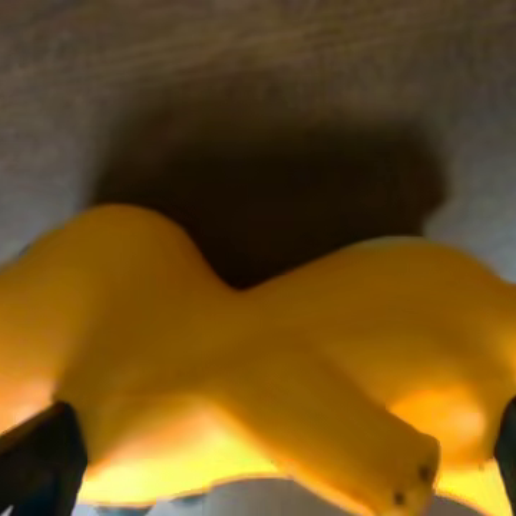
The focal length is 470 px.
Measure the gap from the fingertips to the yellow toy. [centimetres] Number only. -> 1.7
